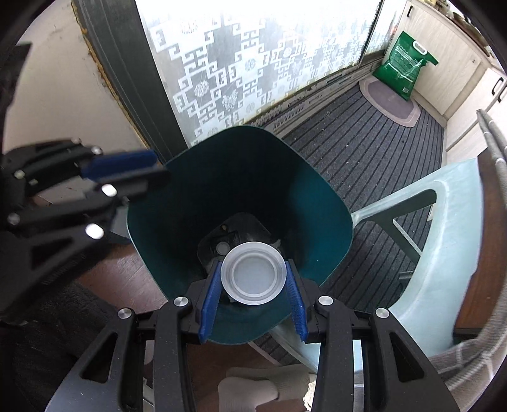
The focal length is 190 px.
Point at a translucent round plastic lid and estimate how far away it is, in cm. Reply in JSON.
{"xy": [253, 273], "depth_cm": 12.0}
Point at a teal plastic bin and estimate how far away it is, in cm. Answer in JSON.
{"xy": [312, 193], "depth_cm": 25.2}
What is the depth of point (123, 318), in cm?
6.0
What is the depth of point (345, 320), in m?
0.063
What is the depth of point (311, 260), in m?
0.292
